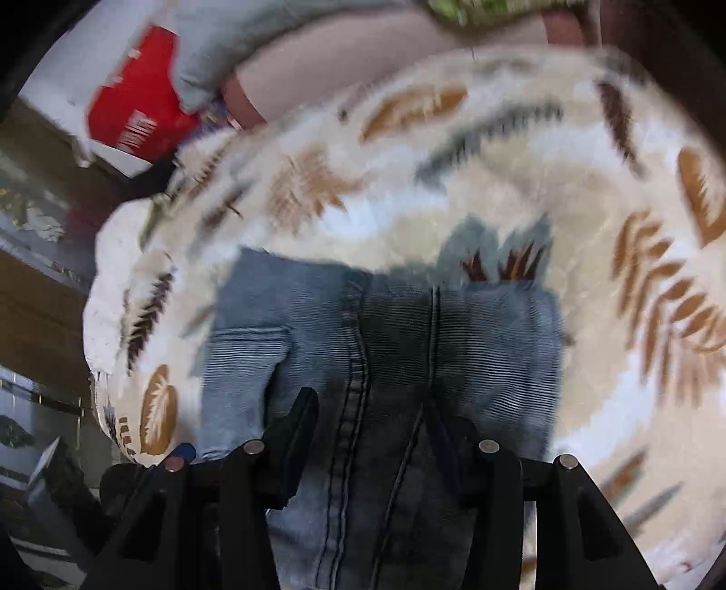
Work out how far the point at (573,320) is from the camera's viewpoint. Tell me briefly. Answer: Estimated at 12.9 cm.
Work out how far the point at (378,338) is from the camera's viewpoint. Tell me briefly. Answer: Estimated at 12.5 cm.
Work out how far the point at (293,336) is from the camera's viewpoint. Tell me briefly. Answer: Estimated at 14.7 cm.
